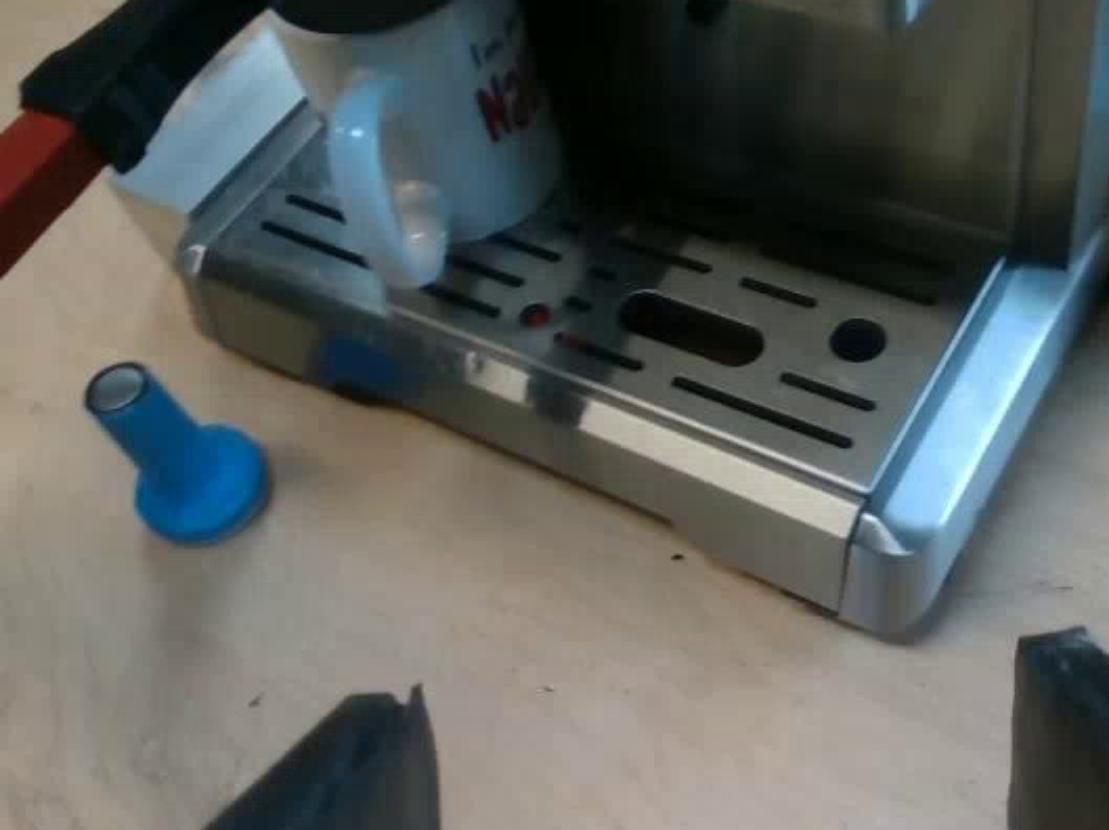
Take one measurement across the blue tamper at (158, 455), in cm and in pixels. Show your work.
True size ≈ 7.2 cm
Endpoints: (86, 408), (253, 518)
Size in pixels = √((253 − 86)² + (518 − 408)²) = 200 px
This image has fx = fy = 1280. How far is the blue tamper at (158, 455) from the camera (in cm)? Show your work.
Distance = focal length × true size ÷ size in pixels = 1280 × 7.2 ÷ 200 = 46.1 cm
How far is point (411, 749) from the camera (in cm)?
10.9
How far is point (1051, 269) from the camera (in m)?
0.43
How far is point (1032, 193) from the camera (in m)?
0.41
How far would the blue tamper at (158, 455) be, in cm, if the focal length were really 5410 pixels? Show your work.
Distance = focal length × true size ÷ size in pixels = 5410 × 7.2 ÷ 200 = 194.8 cm
